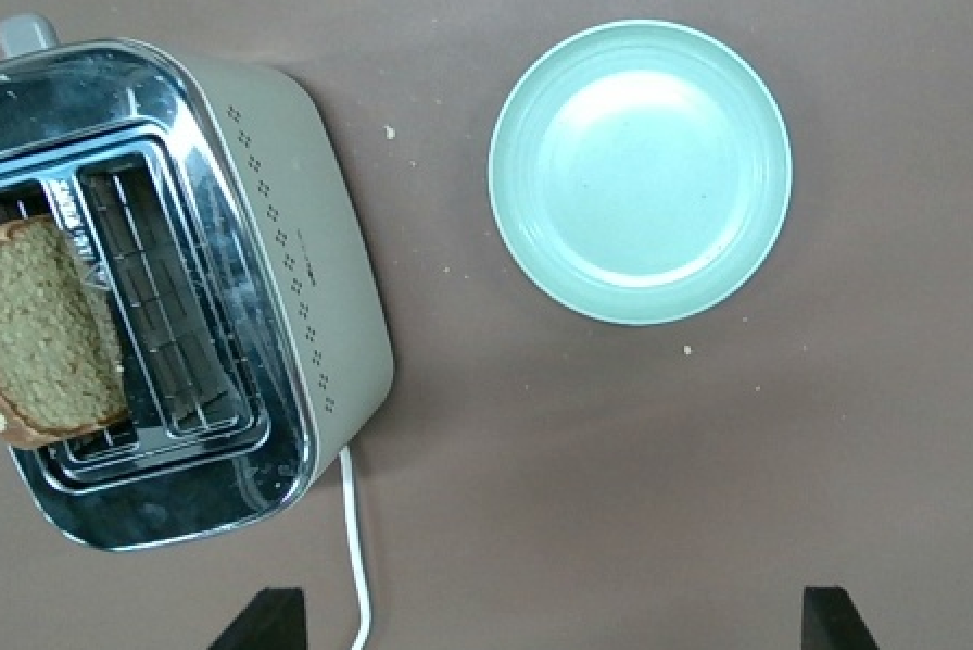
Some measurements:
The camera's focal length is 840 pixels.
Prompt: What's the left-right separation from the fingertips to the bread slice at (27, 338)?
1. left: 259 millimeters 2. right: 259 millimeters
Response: 1

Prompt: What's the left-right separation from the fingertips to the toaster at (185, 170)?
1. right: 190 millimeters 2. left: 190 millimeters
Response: 2

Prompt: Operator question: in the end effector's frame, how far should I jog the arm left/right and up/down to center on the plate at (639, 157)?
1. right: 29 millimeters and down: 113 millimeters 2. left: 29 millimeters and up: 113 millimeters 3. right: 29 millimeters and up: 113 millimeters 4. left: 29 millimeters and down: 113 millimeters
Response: 3

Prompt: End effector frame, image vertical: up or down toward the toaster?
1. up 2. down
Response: 1

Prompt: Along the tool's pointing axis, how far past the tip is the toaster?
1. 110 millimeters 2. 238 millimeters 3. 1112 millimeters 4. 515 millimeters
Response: 2

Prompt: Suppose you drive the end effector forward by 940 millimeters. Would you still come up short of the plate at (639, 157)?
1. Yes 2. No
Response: 2

